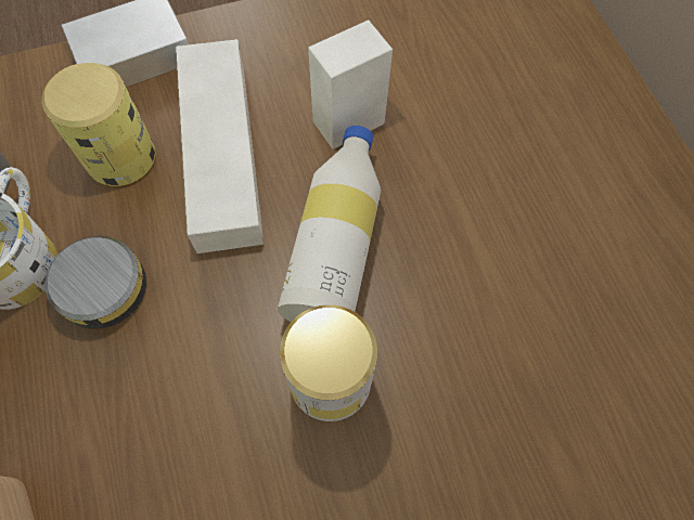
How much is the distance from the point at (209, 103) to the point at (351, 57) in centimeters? 16.3 cm
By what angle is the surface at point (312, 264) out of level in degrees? 15°
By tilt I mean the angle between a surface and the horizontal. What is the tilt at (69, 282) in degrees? 0°
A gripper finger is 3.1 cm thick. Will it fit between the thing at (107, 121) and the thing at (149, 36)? yes
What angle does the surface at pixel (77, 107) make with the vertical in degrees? 90°
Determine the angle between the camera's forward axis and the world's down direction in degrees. 24°
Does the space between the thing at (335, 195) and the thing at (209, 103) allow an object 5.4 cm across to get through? no
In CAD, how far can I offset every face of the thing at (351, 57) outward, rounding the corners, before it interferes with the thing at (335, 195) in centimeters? 0.8 cm
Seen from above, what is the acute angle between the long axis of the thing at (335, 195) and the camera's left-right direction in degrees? 78°
